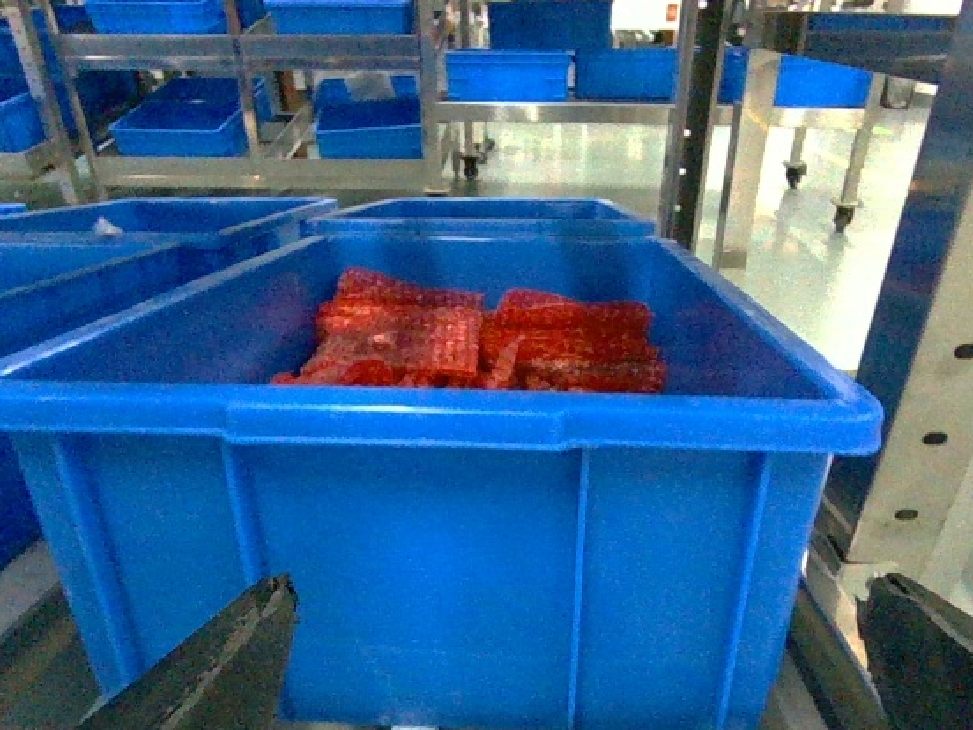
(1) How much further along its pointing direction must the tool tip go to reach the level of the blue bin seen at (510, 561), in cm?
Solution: 14.2 cm in the pointing direction.
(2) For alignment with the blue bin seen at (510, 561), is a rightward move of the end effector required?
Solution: no
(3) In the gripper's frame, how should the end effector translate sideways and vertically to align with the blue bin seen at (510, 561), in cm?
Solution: It's 1.1 cm to the left and 11.3 cm down.
